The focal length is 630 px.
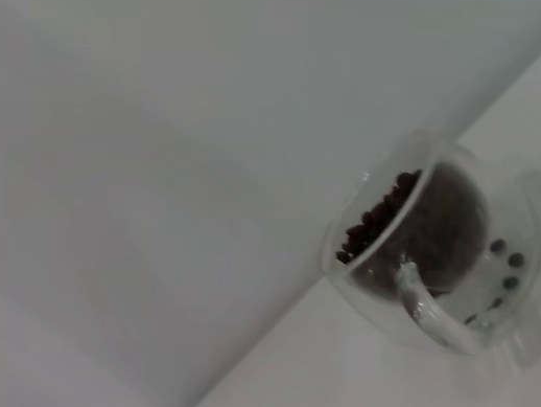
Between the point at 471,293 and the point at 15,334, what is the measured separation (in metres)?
0.505

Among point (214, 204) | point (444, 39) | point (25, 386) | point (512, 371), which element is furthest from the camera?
point (25, 386)

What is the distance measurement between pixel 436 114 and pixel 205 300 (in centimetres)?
28.4

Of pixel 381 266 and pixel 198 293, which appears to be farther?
pixel 198 293

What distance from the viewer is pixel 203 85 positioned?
0.510m

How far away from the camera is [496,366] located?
32.5 centimetres

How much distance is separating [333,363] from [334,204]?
0.472 feet

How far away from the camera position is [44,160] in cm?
56.3

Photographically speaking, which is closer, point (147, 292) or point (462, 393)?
point (462, 393)

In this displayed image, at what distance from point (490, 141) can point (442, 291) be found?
15.5 cm

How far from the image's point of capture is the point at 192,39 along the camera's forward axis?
49.0 centimetres

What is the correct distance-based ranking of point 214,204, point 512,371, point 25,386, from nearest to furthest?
1. point 512,371
2. point 214,204
3. point 25,386

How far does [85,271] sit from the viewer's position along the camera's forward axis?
24.44 inches

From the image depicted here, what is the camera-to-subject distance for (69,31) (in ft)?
1.633

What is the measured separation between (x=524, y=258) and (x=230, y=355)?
375 millimetres

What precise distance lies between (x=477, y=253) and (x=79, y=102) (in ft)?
1.136

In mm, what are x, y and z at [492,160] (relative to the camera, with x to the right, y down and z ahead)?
(153, -30, 436)

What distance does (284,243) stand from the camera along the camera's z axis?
57.7 centimetres

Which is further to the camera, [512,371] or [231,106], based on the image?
[231,106]

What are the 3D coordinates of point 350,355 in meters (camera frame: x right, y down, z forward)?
(0.057, 0.109, 0.453)

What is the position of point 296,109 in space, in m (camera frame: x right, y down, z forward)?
(0.021, -0.076, 0.510)

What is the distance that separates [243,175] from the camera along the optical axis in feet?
1.798

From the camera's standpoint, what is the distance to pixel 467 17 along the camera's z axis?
457 millimetres
